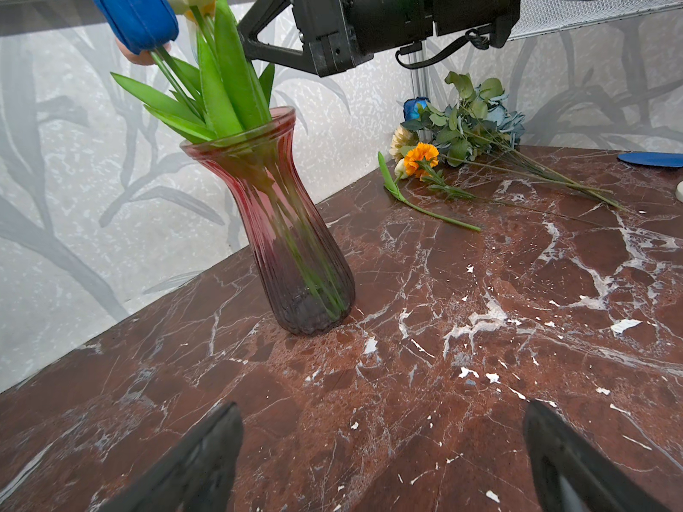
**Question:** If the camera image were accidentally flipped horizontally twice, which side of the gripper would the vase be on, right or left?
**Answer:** Left.

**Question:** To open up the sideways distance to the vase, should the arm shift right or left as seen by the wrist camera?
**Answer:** Right.

